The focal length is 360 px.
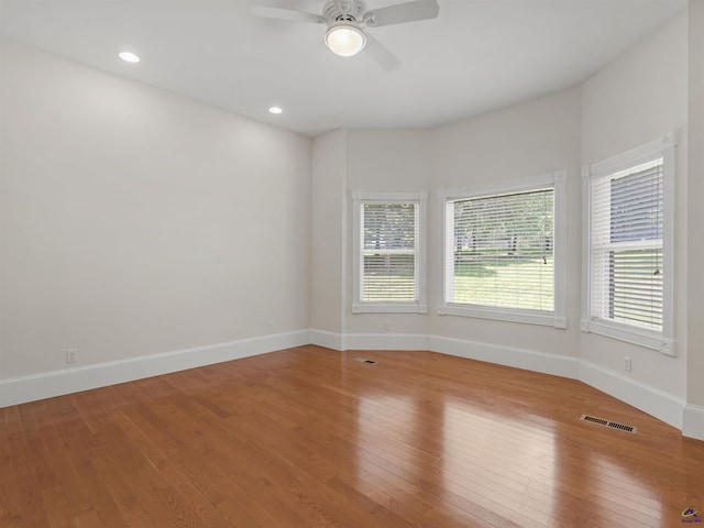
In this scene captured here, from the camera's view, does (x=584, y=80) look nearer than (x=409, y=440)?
No

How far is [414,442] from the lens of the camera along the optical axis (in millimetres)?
2518

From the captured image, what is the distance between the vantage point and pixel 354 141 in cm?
515

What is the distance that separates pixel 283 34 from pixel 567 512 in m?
3.73

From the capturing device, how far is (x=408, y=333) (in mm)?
5113

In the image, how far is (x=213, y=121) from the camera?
4.45 m

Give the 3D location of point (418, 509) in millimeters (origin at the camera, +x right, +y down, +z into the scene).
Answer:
(337, 1247, 1832)

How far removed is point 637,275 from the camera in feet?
10.6

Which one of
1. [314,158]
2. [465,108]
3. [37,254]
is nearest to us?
[37,254]

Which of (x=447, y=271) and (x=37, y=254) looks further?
(x=447, y=271)

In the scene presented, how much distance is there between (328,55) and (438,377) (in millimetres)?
3392

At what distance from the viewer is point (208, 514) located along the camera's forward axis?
181 cm

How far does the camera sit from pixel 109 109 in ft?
11.9

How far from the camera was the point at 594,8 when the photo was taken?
2666mm

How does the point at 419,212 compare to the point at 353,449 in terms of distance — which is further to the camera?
the point at 419,212

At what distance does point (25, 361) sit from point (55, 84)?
2.52 metres

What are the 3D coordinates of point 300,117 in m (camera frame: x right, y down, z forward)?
(-0.67, -1.93, 4.75)

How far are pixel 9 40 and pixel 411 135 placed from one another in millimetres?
4274

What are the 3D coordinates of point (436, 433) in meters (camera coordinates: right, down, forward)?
(0.62, 1.25, 2.65)

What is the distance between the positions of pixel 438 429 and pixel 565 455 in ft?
2.72

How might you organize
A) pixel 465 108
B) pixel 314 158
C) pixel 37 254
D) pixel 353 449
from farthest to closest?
pixel 314 158
pixel 465 108
pixel 37 254
pixel 353 449

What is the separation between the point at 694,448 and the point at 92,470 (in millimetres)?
3912

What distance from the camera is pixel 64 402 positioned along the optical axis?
3201mm
